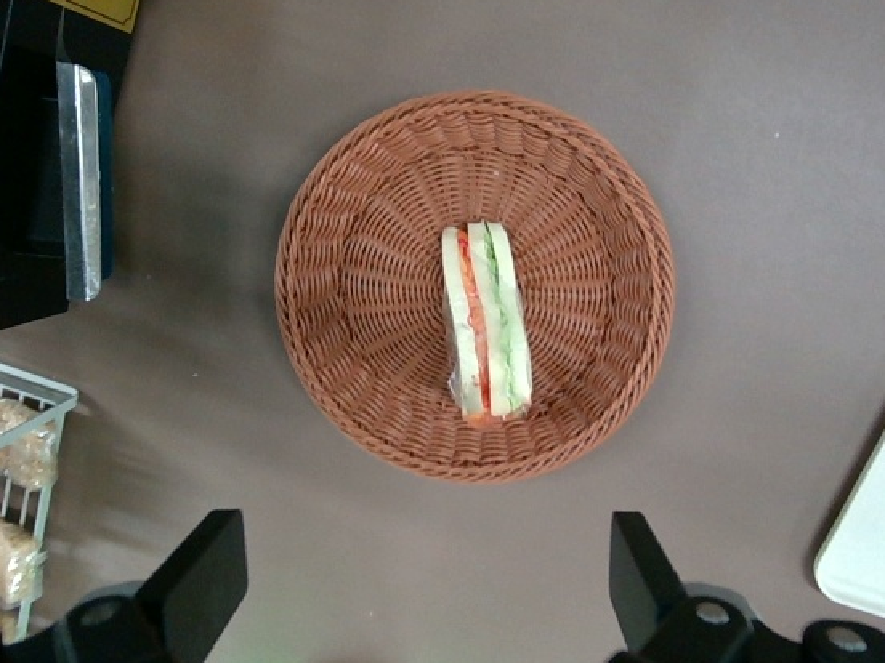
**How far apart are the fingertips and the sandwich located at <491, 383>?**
Approx. 245 millimeters.

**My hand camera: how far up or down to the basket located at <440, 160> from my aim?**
Up 121 millimeters.

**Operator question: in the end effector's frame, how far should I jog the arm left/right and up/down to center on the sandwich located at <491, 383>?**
Right 22 millimeters; down 29 millimeters.

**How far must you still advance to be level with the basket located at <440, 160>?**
Approx. 337 millimeters.

